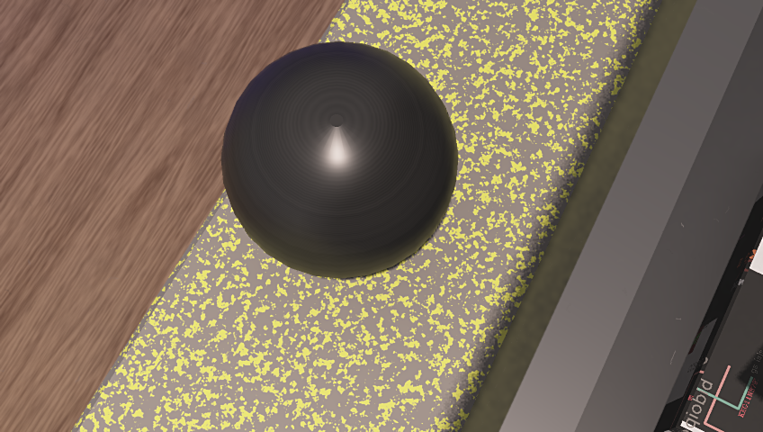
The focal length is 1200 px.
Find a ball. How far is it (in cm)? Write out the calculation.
Pixel: (339, 159)
Opposite edges: (227, 122), (451, 197)
Size in pixels = √((451 - 227)² + (197 - 122)²) = 236 px
Physical size ≈ 5.8 cm
Depth = focal length · physical size / size in pixels = 1200 · 5.8 / 236 = 29.5 cm
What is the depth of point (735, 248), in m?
0.327
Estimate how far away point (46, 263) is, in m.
1.250
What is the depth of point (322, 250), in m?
0.288
